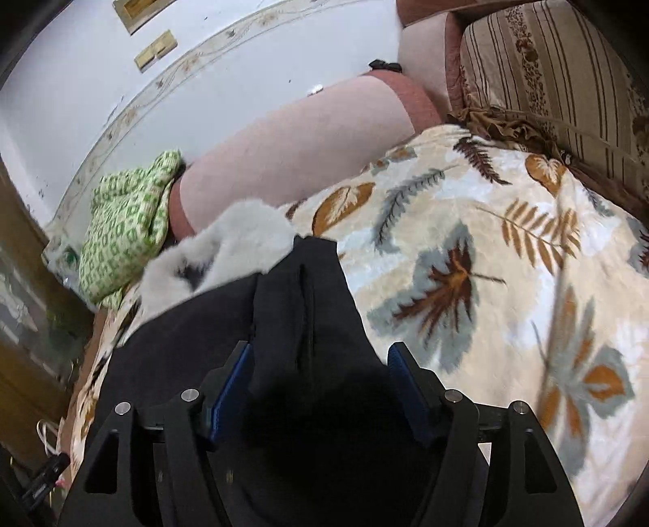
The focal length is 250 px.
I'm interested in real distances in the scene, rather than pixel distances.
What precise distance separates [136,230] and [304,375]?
23.09 inches

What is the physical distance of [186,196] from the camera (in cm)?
57.3

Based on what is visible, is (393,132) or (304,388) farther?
(393,132)

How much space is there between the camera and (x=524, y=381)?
129 mm

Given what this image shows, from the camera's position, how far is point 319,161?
533mm

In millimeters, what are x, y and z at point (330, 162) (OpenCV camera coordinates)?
(20, -272, 535)

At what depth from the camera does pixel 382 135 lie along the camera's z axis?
0.504 metres

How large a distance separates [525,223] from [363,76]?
0.604 metres

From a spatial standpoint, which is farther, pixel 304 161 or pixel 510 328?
pixel 304 161

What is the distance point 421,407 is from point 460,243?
0.222 m

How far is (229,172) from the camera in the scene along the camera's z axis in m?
0.544

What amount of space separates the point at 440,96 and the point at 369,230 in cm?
48.3

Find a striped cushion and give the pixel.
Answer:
[560, 73]

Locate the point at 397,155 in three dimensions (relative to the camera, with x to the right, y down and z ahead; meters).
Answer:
(0.165, -0.271, 0.480)

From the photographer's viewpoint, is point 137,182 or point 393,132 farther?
point 137,182

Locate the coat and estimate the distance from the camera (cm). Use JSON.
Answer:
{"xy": [308, 308], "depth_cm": 20.6}

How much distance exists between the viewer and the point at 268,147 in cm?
52.4

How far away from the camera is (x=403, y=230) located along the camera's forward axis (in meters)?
0.310

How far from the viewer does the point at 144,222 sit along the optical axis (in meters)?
0.496
